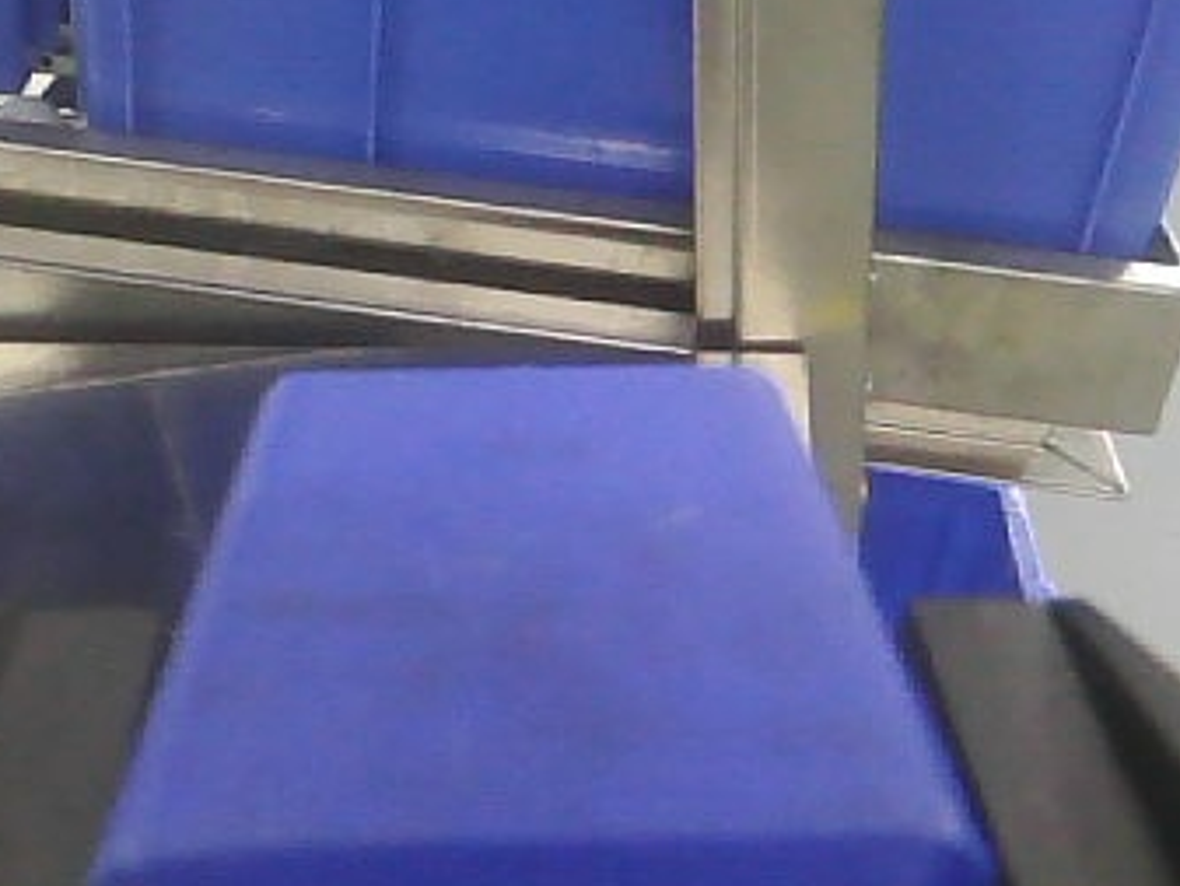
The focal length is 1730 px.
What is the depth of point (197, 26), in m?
0.684
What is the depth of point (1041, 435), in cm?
71.7
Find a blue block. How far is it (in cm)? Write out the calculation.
Position in the image: (547, 824)
Edge pixels: (138, 758), (947, 758)
Span in the image = 947 - 138 = 809 px
Actual span ≈ 3.9 cm
Depth = focal length × actual span / span in the image = 1730 × 3.9 / 809 = 8.3 cm
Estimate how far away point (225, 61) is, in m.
0.689
